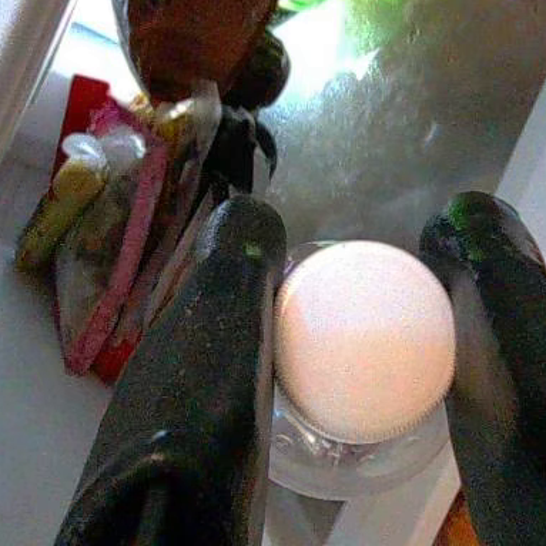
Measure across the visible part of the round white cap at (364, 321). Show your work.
Actual size ≈ 2.7 cm
Edges: (364, 241), (364, 442)
Size in pixels = 442 - 241 = 201 px
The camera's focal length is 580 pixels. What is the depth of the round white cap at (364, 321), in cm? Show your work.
Distance from the camera = focal length · actual size / size in pixels = 580 · 2.7 / 201 = 7.8 cm
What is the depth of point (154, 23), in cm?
30.2
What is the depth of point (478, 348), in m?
0.073
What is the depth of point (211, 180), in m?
0.374
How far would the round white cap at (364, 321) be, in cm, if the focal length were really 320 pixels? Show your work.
Distance from the camera = focal length · actual size / size in pixels = 320 · 2.7 / 201 = 4.3 cm
